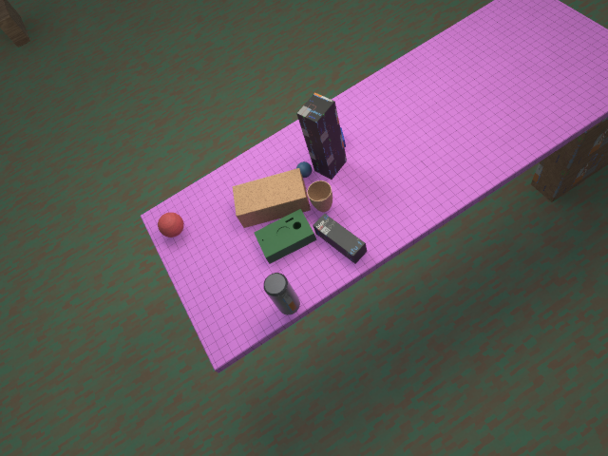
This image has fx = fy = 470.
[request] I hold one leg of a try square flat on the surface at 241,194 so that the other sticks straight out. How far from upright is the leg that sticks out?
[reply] 0°
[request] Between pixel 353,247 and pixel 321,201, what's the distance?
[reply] 0.14 meters
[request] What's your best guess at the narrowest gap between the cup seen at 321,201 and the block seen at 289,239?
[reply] 0.03 meters
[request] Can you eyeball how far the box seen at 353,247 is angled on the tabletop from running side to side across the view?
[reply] 44°
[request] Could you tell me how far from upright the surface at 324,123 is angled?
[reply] 0°
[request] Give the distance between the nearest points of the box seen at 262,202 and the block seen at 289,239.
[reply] 0.01 meters
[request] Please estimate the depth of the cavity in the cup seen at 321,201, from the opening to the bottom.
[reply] 0.07 meters
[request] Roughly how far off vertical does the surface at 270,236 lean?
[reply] 90°
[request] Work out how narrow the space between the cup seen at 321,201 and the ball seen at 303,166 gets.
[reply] 0.07 meters
